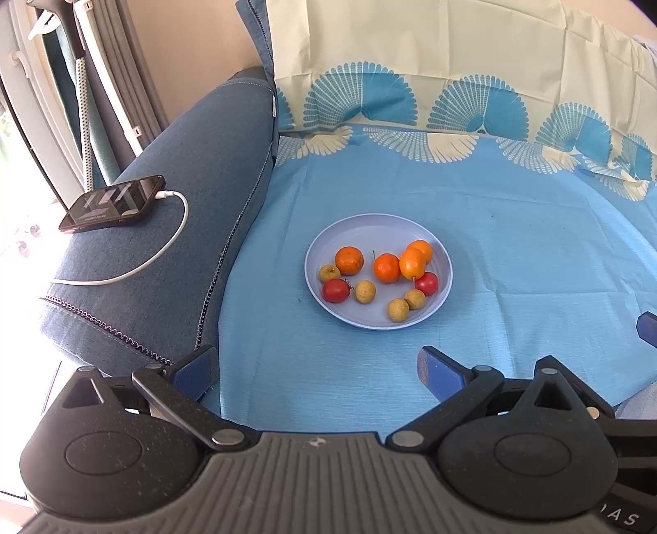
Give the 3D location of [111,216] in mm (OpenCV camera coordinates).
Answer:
(-240, -67, 288)

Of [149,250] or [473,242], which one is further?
[473,242]

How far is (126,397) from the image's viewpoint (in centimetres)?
8.2

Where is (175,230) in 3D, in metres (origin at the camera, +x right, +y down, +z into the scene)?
(-0.160, -0.050, 0.309)

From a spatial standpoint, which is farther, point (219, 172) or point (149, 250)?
point (219, 172)

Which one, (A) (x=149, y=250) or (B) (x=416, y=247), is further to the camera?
(B) (x=416, y=247)

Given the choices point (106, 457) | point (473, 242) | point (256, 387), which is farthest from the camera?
point (473, 242)

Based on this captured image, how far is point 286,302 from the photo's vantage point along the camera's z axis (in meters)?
0.395

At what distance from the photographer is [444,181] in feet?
1.740

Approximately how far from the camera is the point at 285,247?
0.457 meters

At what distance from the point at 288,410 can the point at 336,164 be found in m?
0.468

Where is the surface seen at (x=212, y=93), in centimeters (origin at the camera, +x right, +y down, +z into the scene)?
(-24.6, -41.3, 57.7)

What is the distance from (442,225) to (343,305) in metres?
0.224

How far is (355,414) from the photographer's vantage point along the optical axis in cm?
30.4

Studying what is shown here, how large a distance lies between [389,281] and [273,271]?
0.160 metres

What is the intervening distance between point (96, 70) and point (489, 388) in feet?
2.955

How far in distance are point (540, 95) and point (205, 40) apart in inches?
36.92

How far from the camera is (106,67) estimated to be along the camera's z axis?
475 mm

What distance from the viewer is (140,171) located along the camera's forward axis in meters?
0.362

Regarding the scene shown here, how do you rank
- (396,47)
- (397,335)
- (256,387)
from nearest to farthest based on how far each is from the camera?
(256,387), (397,335), (396,47)

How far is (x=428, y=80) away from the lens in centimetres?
54.5

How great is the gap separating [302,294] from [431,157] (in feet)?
1.375

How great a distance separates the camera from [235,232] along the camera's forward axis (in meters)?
0.458
